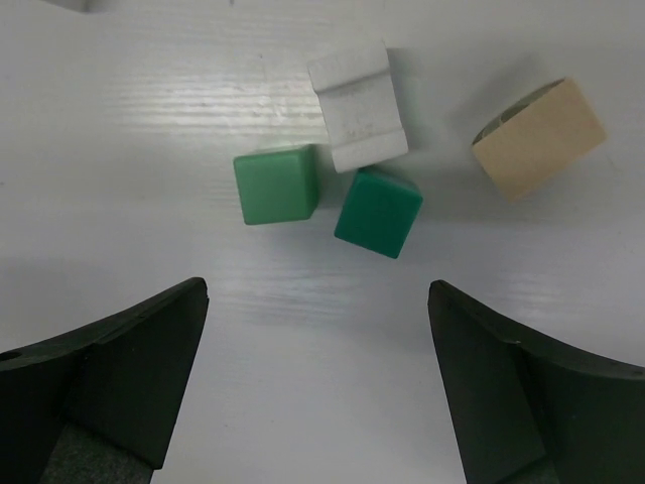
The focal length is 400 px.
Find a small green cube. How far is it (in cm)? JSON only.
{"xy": [278, 180], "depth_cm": 16.3}
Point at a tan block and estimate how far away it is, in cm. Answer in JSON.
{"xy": [545, 131], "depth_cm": 15.4}
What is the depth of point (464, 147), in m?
0.180
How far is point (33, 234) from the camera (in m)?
0.216
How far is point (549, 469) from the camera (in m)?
0.071
